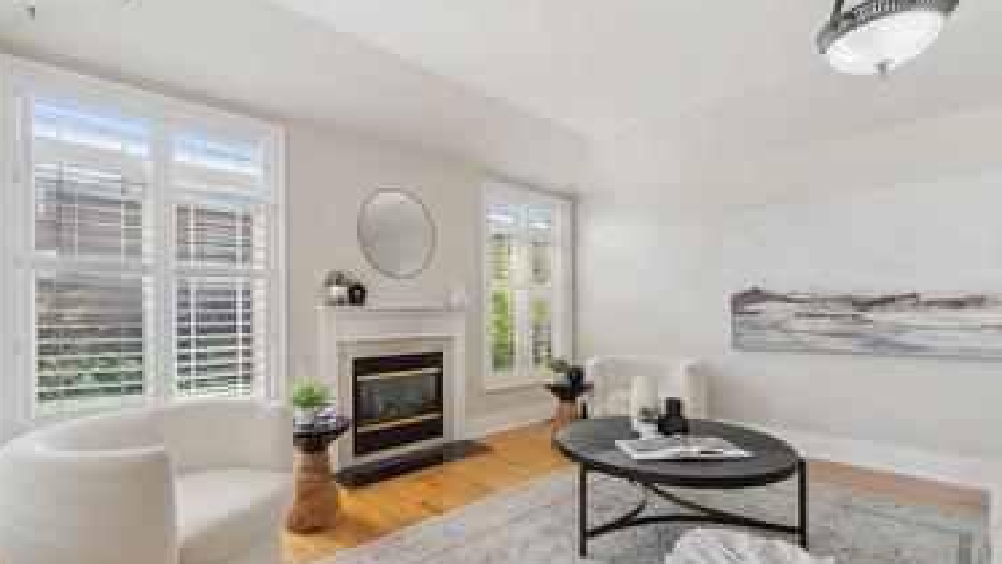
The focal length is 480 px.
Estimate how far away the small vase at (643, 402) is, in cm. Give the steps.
Edges: (644, 375), (644, 436)
Physical size ≈ 34.4 cm
Apparent size = 436 - 375 = 61 px
Distance from the camera = focal length × physical size / apparent size = 480 × 34.4 / 61 = 270.7 cm
